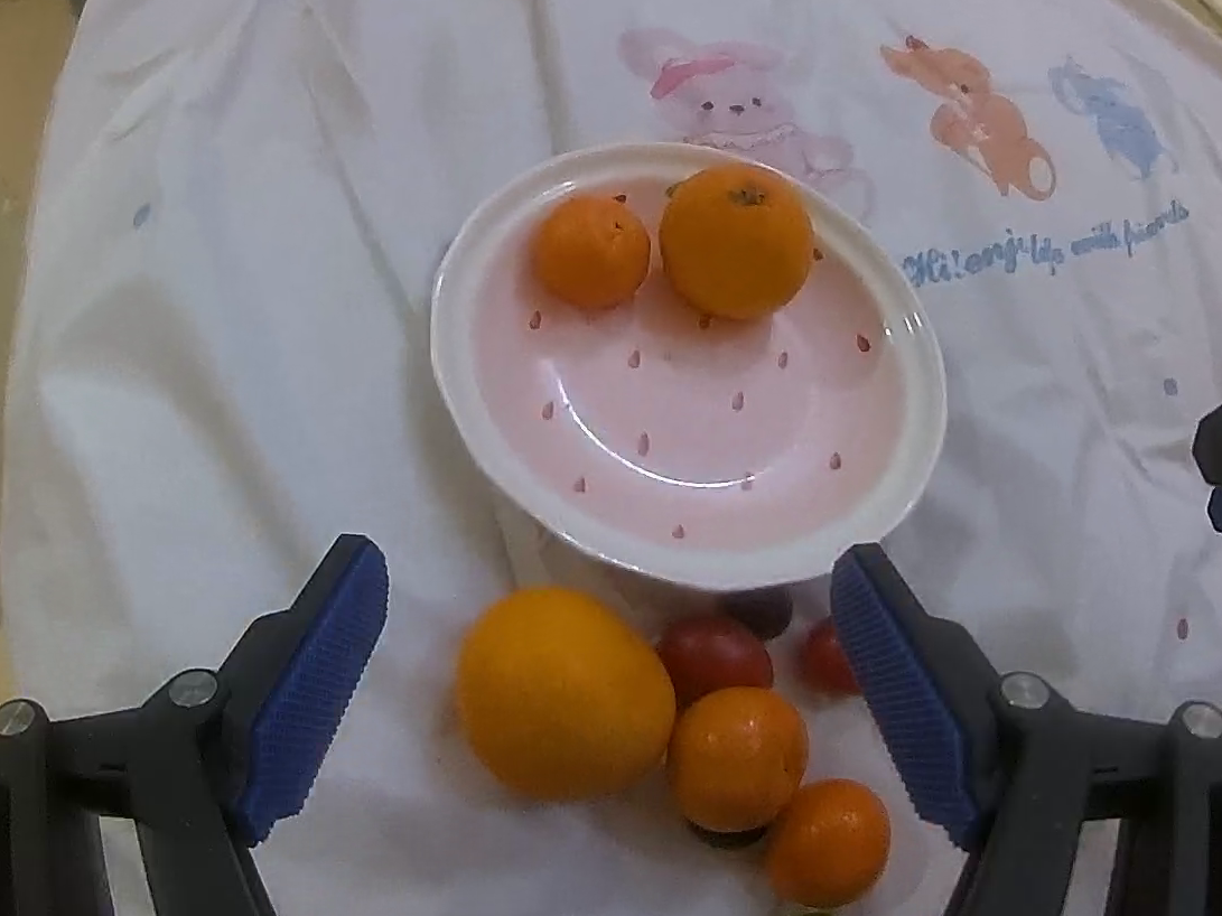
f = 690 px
<question>Is the small mandarin small enough across to fit a 100 millimetres opening? Format: JSON</question>
<answer>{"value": true}</answer>
<question>Please report the distance between the lens and the small mandarin. Answer in mm. No need to be exact. Format: JSON</question>
<answer>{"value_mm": 255}</answer>
<question>At what distance from the camera does the pink strawberry-pattern plate appear? Answer in mm. No need to be exact. Format: JSON</question>
<answer>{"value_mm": 245}</answer>
